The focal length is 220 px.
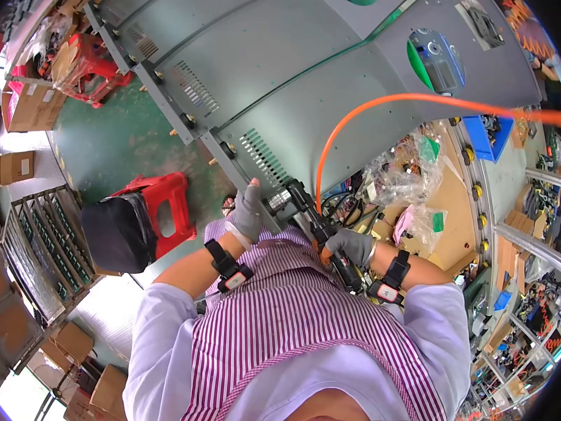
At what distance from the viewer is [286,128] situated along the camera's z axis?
417mm

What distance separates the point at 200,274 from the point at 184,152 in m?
1.013

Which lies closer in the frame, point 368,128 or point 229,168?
point 229,168

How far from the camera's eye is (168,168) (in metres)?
1.138

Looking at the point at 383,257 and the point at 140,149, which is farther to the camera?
the point at 140,149

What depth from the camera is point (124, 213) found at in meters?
0.626

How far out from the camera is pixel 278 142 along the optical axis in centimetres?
42.3

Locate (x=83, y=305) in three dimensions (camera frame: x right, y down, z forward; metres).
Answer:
(-1.982, 0.992, 1.321)

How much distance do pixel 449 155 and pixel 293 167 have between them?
56.9 cm

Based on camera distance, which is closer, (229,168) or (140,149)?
(229,168)

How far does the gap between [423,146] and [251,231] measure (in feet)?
1.589

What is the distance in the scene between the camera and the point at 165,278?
0.298 metres

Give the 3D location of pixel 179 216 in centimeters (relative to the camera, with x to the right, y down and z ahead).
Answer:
(-50.5, 3.2, 100.3)

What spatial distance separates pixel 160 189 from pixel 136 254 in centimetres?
32.4

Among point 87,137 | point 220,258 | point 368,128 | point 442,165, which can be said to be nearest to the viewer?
point 220,258

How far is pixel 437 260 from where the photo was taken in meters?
0.635

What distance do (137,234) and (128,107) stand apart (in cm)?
95.2

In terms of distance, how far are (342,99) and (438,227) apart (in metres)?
0.498

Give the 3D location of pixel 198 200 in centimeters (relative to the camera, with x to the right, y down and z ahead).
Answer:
(-48.8, -5.8, 122.9)

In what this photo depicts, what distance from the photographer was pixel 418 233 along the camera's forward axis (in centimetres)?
55.5

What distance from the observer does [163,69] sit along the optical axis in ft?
1.173

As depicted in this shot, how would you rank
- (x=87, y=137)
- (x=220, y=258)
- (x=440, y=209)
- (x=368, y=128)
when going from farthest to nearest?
1. (x=87, y=137)
2. (x=440, y=209)
3. (x=368, y=128)
4. (x=220, y=258)

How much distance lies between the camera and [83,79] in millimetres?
816
